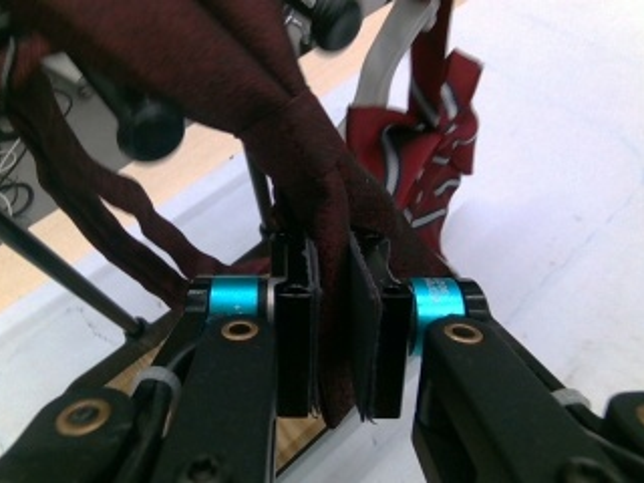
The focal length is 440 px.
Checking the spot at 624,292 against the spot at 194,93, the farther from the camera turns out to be the spot at 624,292.
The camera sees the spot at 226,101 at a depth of 70 mm.
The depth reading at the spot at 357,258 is 82 mm.
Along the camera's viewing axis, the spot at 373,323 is 77 mm out.
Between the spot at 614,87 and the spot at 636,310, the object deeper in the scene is the spot at 614,87.
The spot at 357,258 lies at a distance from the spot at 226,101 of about 36 mm.
